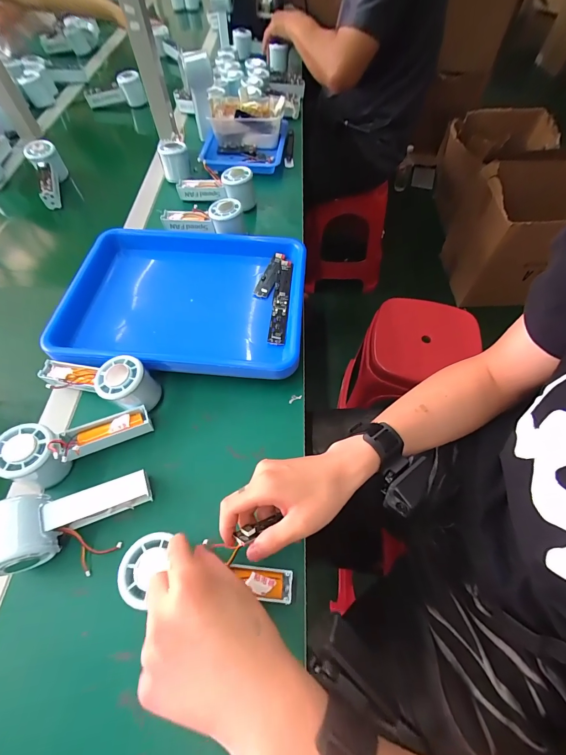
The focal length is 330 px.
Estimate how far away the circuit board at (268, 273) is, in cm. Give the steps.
Endpoints: (281, 253), (259, 298)
Actual size: about 7.8 cm
Size in pixels = sqrt((281 - 259)^2 + (298 - 253)^2) = 50 px
Distance from the camera = focal length * actual size / size in pixels = 330 * 7.8 / 50 = 51.5 cm
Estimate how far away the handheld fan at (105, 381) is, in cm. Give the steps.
Endpoints: (45, 361), (162, 394)
Actual size: about 15.4 cm
Size in pixels = sqrt((162 - 45)^2 + (394 - 361)^2) = 122 px
Distance from the camera = focal length * actual size / size in pixels = 330 * 15.4 / 122 = 41.7 cm
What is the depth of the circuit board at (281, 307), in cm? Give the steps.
Endpoints: (286, 259), (275, 345)
Actual size: about 12.8 cm
Size in pixels = sqrt((286 - 275)^2 + (345 - 259)^2) = 87 px
Distance from the camera = focal length * actual size / size in pixels = 330 * 12.8 / 87 = 48.6 cm
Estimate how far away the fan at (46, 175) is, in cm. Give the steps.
Endpoints: (35, 139), (61, 208)
Actual size: about 15.2 cm
Size in pixels = sqrt((61 - 35)^2 + (208 - 139)^2) = 74 px
Distance from the camera = focal length * actual size / size in pixels = 330 * 15.2 / 74 = 67.8 cm
